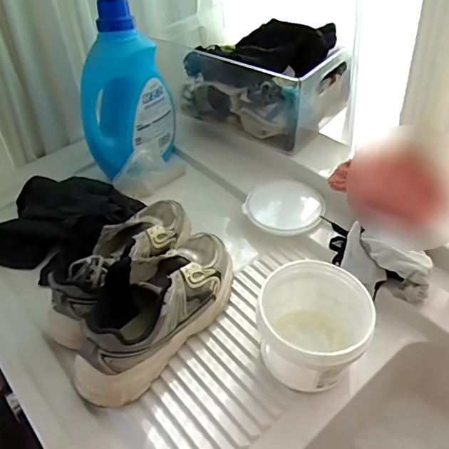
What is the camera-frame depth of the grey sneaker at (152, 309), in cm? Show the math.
Edge pixels: (218, 238), (74, 385)
Physical size across the view ≈ 24.6 cm
Size in the image = √((218 − 74)² + (385 − 238)²) = 206 px
Focal length ≈ 450 px
Distance = focal length × physical size / size in the image = 450 × 24.6 / 206 = 53.7 cm
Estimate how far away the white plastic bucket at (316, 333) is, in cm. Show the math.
Edge pixels: (315, 260), (315, 392)
Physical size across the view ≈ 14.9 cm
Size in the image = 392 − 260 = 132 px
Distance = focal length × physical size / size in the image = 450 × 14.9 / 132 = 50.8 cm
